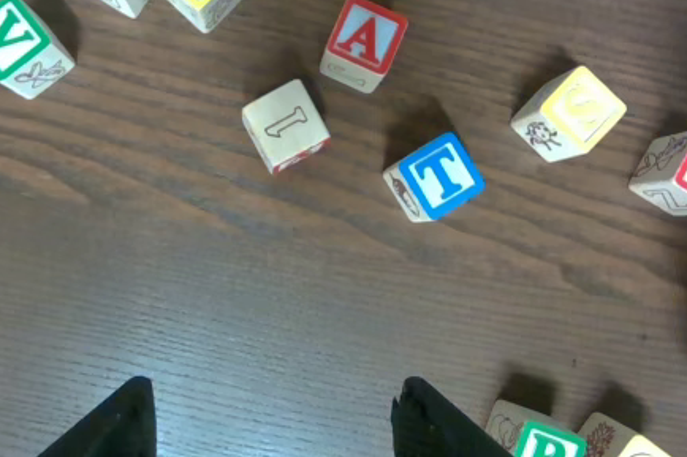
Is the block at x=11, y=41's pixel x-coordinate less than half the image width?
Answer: yes
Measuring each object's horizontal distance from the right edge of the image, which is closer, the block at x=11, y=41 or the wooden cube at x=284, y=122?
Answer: the wooden cube
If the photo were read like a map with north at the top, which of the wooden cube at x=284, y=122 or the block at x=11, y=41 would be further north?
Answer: the block
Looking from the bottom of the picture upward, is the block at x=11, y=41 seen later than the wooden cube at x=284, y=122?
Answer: yes
